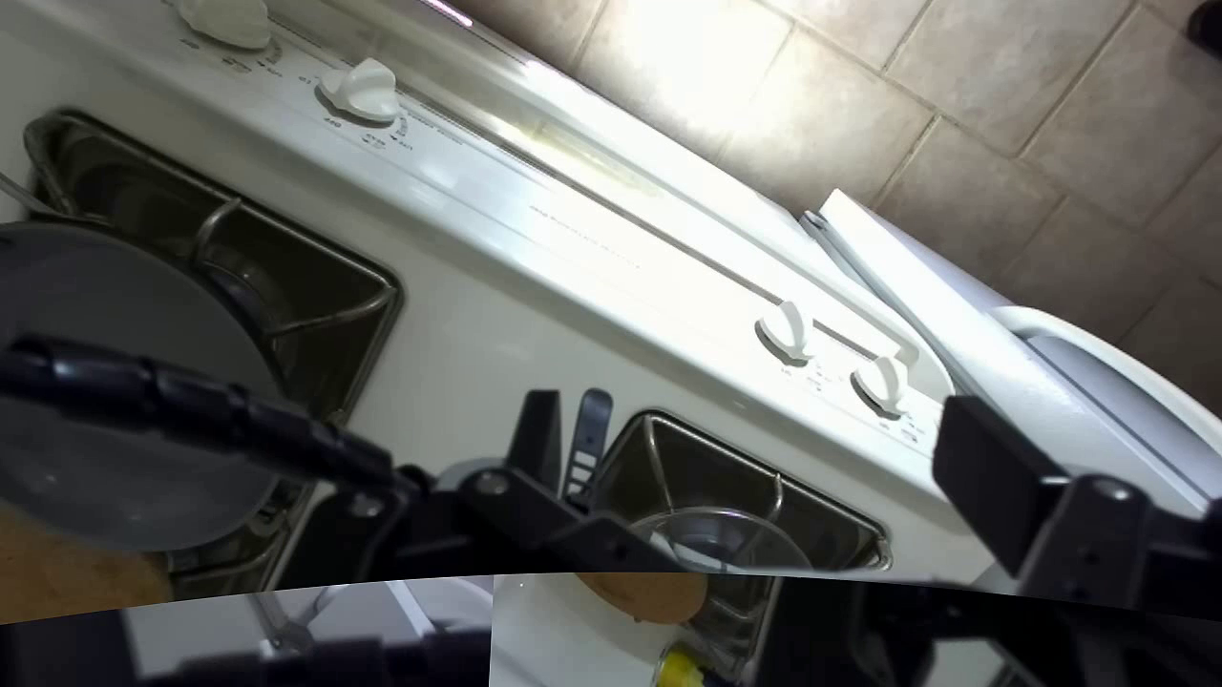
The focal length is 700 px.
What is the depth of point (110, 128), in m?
0.401
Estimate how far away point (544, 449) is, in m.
0.129
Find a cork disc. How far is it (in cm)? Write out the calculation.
Pixel: (660, 597)
Edges: (601, 598), (705, 598)
Size in the image = 705 − 601 = 104 px
Real size ≈ 1.2 cm
Distance from the camera = focal length × real size ÷ size in the image = 700 × 1.2 ÷ 104 = 8.1 cm
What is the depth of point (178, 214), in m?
0.422
